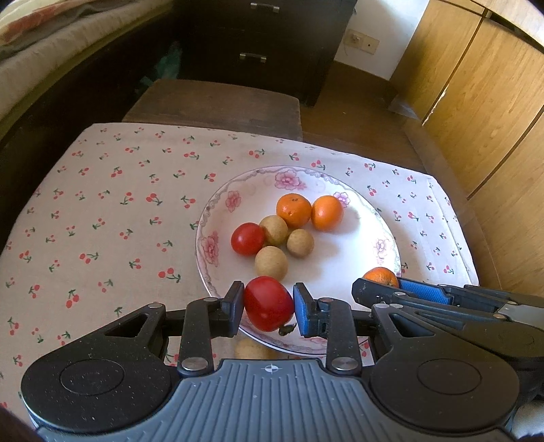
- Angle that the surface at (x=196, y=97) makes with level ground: 2 degrees
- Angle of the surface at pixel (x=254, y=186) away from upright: 45 degrees
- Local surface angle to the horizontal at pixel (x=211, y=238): 48 degrees
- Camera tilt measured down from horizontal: 52 degrees
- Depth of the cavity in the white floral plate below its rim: 3 cm
